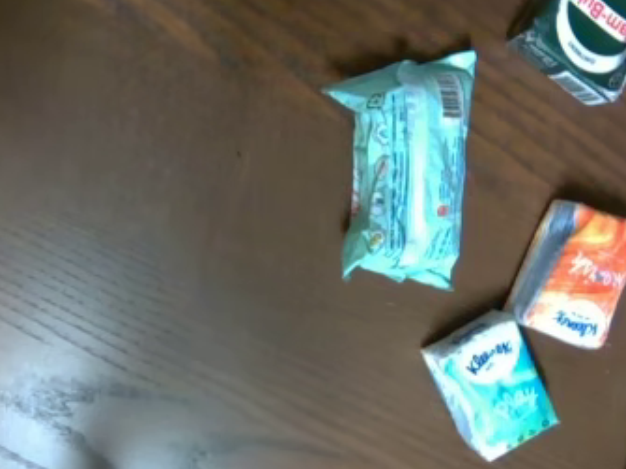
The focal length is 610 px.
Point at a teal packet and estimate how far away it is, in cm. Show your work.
Pixel: (410, 99)
Opposite edges: (383, 274), (402, 61)
Size in pixels = √((402 - 383)² + (274 - 61)²) = 214 px
Physical size ≈ 10.8 cm
Depth = focal length × physical size / size in pixels = 610 × 10.8 / 214 = 30.8 cm
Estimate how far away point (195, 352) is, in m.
0.36
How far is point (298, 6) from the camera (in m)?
0.32
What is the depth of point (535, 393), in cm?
34.5
